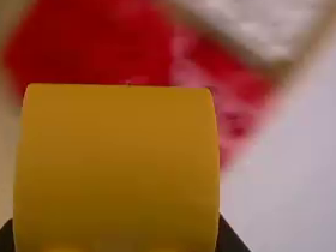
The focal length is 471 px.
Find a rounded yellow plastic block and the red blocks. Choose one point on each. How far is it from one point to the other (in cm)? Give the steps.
Rounded yellow plastic block: pixel (118, 169), depth ≈ 7.6 cm
Red blocks: pixel (89, 33), depth ≈ 17.2 cm
Difference in the image plane ≈ 3.2 cm
Depth difference = 17.2 - 7.6 = 9.6 cm
Total distance = √(difference in the image plane² + depth difference²) = √(3.2² + 9.6²) = 10.1 cm
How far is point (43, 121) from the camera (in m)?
0.081
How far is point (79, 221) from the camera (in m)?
0.074
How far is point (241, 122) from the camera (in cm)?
18.2
